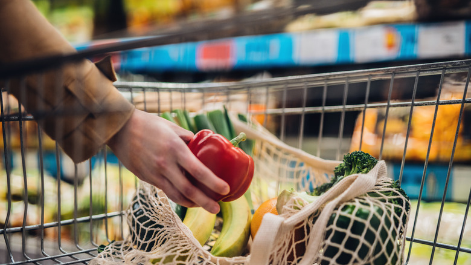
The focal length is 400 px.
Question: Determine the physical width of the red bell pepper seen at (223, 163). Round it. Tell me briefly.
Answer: I'd say 9 cm.

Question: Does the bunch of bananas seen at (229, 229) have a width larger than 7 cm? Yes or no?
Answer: Yes.

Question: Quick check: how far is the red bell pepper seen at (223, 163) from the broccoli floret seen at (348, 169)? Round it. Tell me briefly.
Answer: Roughly 17 cm in a straight line.

